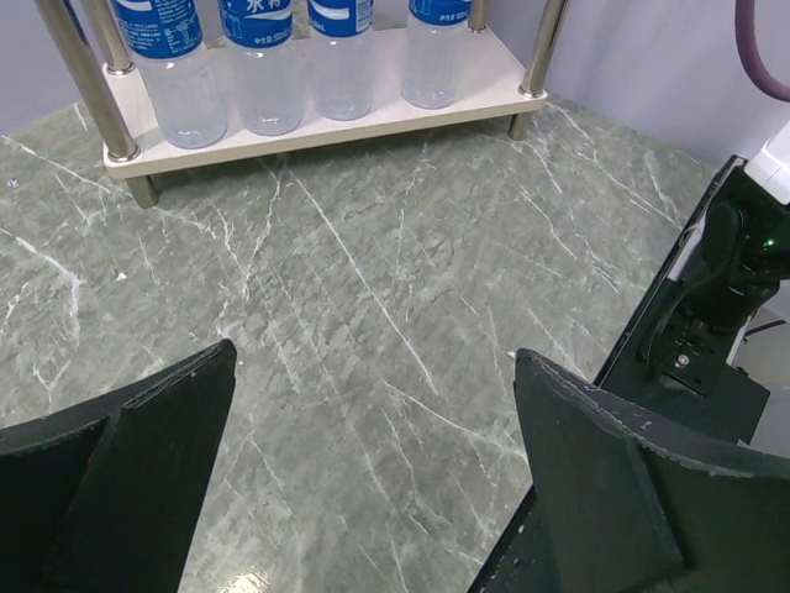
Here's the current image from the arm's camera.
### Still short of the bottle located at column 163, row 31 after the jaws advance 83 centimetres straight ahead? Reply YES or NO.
NO

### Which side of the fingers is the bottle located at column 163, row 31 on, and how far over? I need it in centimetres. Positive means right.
-18.8

